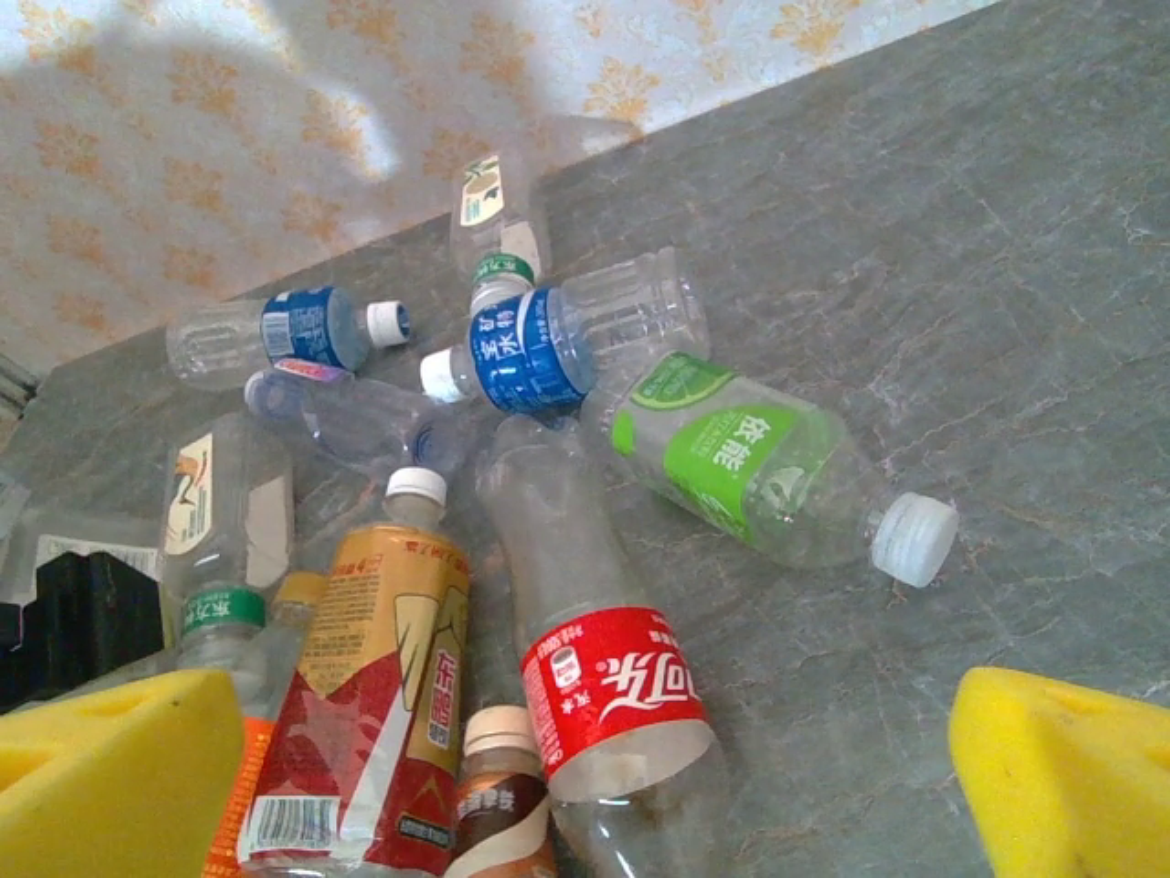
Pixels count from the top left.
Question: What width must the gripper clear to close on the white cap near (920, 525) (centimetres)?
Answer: About 2.6 cm.

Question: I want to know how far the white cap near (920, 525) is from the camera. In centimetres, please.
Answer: About 25.0 cm.

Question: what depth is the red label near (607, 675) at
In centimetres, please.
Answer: About 24.5 cm.

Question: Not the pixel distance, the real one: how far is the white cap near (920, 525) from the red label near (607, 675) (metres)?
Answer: About 0.121 m.

